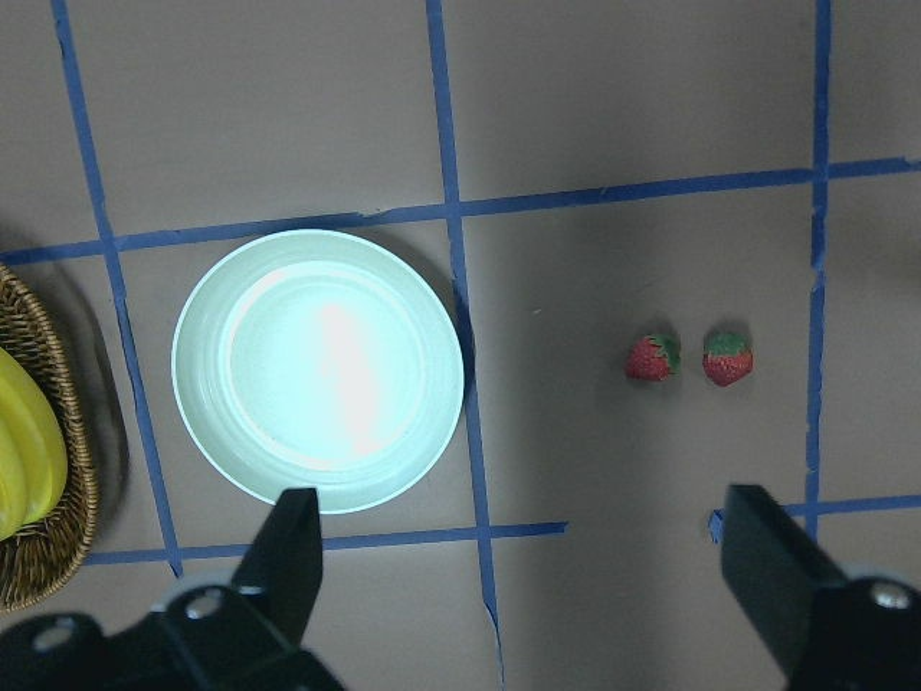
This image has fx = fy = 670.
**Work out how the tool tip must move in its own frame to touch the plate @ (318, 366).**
Left: 12.4 centimetres, down: 4.0 centimetres, forward: 30.0 centimetres

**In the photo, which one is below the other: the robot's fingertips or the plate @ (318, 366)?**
The robot's fingertips

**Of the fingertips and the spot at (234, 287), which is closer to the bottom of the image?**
The fingertips

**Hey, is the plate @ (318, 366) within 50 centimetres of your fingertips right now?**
Yes

